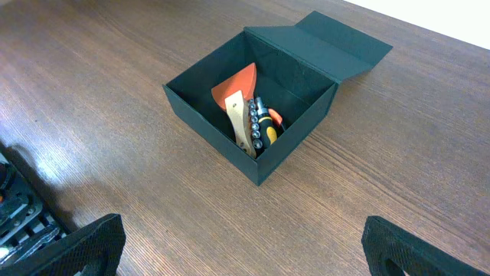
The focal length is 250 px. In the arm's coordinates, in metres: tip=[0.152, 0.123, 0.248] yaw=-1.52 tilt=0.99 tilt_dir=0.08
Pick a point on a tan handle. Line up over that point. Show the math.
Tan handle: pixel (237, 107)
Spot straight below the gripper: (251, 272)
Offset right in the image ≈ -0.021 m
Offset up in the image ≈ 0.235 m
Image right, in the arm's axes = (cos(yaw), sin(yaw)) = (cos(-1.52), sin(-1.52)) = (0.051, -0.999)
Image up, in the arm's axes = (-sin(yaw), cos(yaw)) = (0.999, 0.051)
Move = offset right · image right + offset up · image up = -0.021 · (0.051, -0.999) + 0.235 · (0.999, 0.051) = (0.234, 0.033) m
New position = tip + move = (0.152, 0.123) + (0.234, 0.033) = (0.386, 0.156) m
Length of the move = √(0.234² + 0.033²) = 0.236 m
Lined up already (within 0.02 m)? 0.236 ≥ 0.02, so no
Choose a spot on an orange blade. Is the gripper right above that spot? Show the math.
Orange blade: pixel (240, 81)
Spot straight below the gripper: (251, 272)
Offset right in the image ≈ -0.016 m
Offset up in the image ≈ 0.292 m
Image right, in the arm's axes = (cos(yaw), sin(yaw)) = (cos(-1.52), sin(-1.52)) = (0.051, -0.999)
Image up, in the arm's axes = (-sin(yaw), cos(yaw)) = (0.999, 0.051)
Move = offset right · image right + offset up · image up = -0.016 · (0.051, -0.999) + 0.292 · (0.999, 0.051) = (0.291, 0.031) m
New position = tip + move = (0.152, 0.123) + (0.291, 0.031) = (0.443, 0.154) m
Length of the move = √(0.291² + 0.031²) = 0.293 m
Lined up (within 0.02 m)? 0.293 ≥ 0.02, so no
